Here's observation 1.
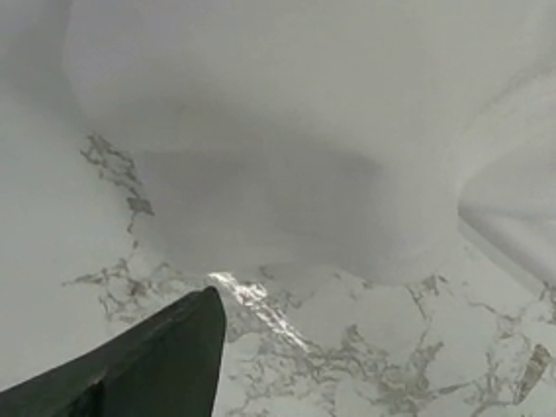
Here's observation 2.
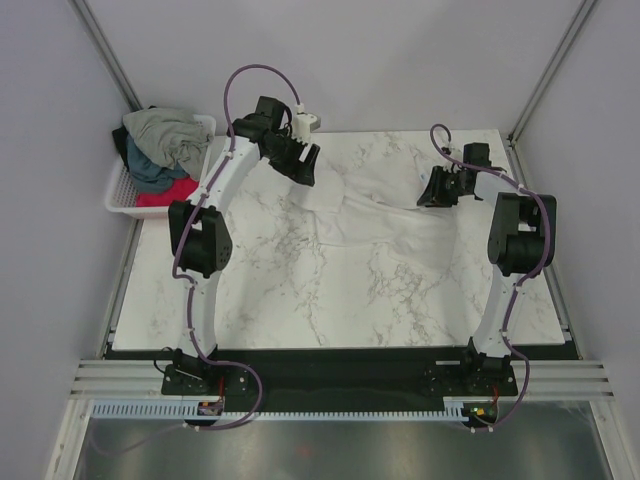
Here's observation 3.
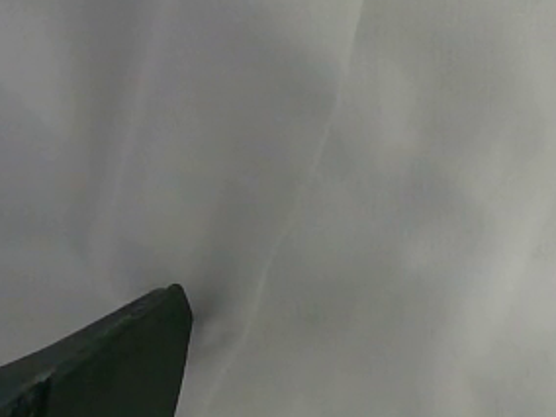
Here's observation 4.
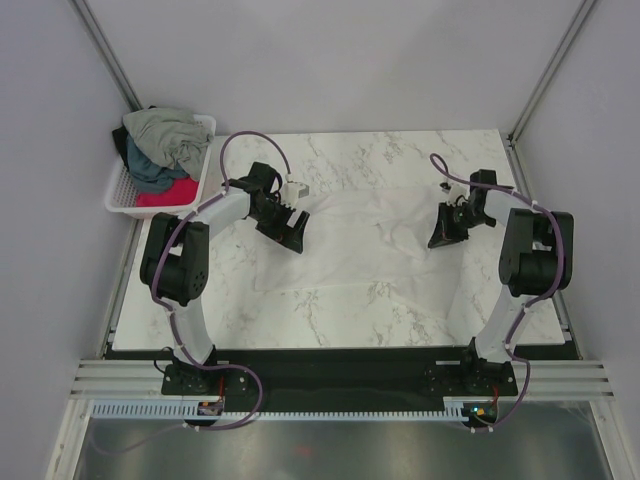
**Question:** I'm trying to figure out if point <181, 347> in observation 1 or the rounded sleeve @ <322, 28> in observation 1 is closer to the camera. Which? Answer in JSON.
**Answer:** {"value": "point <181, 347> in observation 1"}

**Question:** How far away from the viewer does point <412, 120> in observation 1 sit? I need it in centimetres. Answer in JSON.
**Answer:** {"value_cm": 21.2}

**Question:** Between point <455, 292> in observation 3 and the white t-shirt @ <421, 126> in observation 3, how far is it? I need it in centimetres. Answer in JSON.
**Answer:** {"value_cm": 4.5}

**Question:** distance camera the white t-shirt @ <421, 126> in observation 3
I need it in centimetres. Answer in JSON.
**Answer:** {"value_cm": 16.7}

